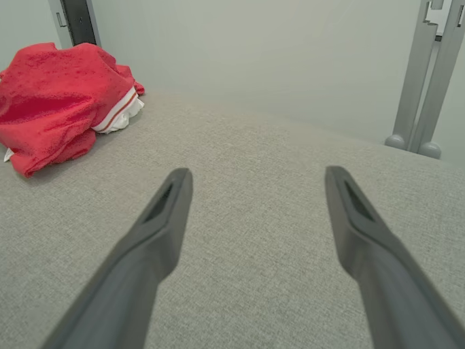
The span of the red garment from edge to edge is 167 mm.
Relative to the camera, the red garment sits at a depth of 393 mm.
